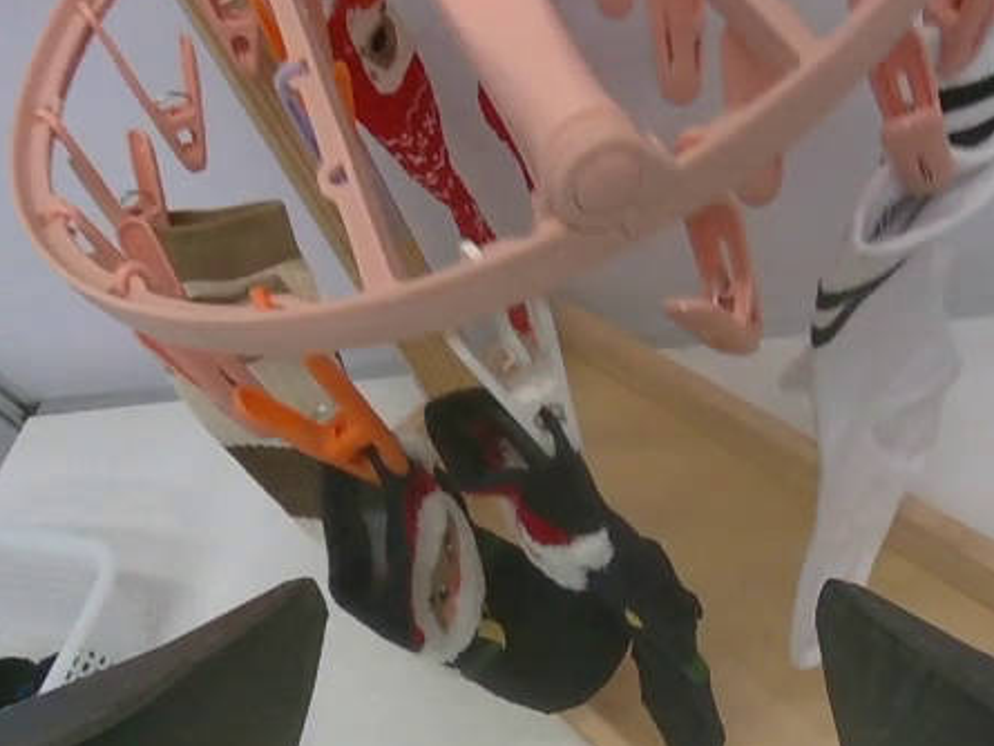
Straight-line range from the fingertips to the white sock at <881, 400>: 24.2 cm.
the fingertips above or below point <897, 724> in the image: Above.
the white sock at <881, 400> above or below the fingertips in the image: Above.
